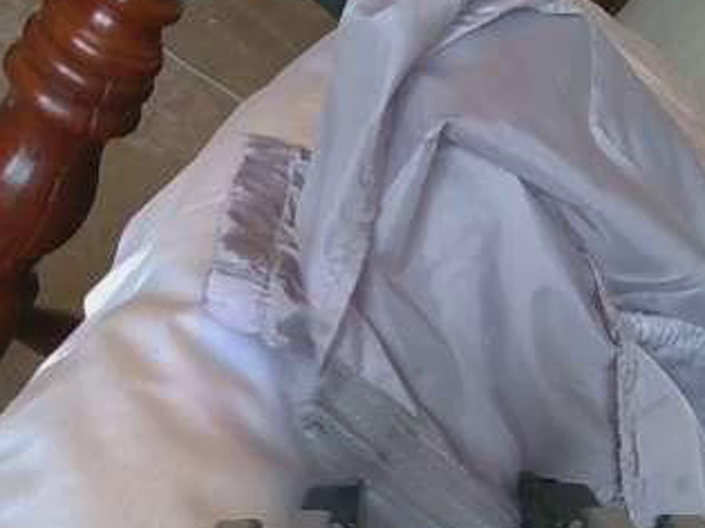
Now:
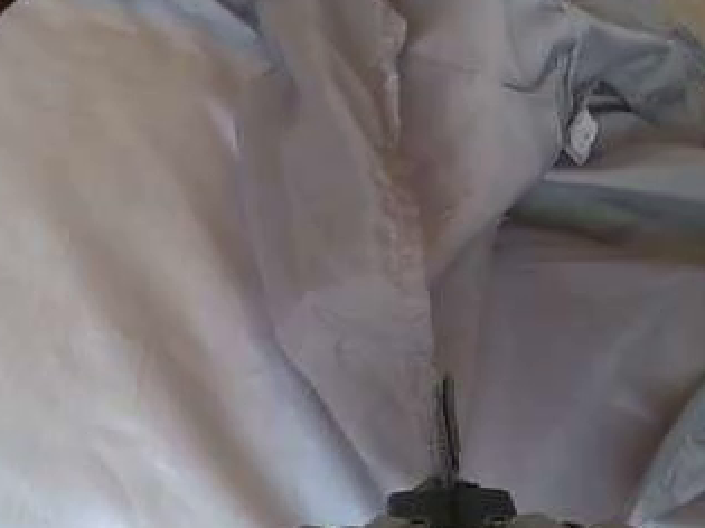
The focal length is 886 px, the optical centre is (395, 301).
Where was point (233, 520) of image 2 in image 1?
out of view
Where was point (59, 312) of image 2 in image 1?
out of view
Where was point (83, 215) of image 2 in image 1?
out of view
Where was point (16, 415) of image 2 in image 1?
out of view
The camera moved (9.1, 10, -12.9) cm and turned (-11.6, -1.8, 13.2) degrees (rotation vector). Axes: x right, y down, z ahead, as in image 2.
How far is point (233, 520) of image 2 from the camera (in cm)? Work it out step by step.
Same point in image 1: out of view, so can't triangulate
Depth by eye ≈ 23.1 cm
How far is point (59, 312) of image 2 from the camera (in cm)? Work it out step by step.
Same point in image 1: out of view, so can't triangulate
Depth by eye ≈ 24.4 cm
